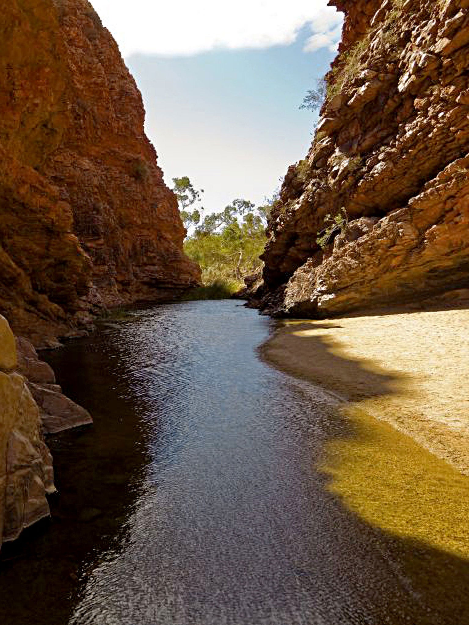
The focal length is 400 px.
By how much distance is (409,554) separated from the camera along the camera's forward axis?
4.37 m

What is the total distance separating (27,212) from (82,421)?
14332mm

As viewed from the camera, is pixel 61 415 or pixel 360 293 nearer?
pixel 61 415

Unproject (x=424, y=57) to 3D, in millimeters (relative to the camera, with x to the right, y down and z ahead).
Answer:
(9259, -12462, 19625)

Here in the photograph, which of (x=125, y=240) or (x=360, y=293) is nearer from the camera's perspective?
(x=360, y=293)

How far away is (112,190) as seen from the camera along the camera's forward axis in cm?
4788

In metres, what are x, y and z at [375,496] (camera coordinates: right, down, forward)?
(1.95, 2.55, 5.58)

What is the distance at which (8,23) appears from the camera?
15273mm

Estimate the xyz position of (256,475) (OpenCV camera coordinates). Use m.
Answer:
(0.34, 2.57, 6.35)

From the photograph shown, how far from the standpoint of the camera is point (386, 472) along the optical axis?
6223mm

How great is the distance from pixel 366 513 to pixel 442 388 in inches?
201

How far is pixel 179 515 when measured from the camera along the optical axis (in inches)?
208

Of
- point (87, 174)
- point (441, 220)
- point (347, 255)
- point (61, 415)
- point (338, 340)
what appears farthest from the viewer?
point (87, 174)

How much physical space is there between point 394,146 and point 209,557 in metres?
22.4

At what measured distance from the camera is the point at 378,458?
6.69 m

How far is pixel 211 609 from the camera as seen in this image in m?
3.71

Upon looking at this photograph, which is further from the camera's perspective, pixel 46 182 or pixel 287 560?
pixel 46 182

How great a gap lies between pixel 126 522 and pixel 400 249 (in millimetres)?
19124

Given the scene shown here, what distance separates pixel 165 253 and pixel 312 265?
29441 mm

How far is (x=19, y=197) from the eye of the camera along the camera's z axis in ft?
60.0

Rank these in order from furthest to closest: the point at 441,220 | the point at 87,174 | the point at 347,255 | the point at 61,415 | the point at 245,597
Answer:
1. the point at 87,174
2. the point at 347,255
3. the point at 441,220
4. the point at 61,415
5. the point at 245,597

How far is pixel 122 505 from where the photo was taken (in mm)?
5500

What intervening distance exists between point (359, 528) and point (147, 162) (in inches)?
2221
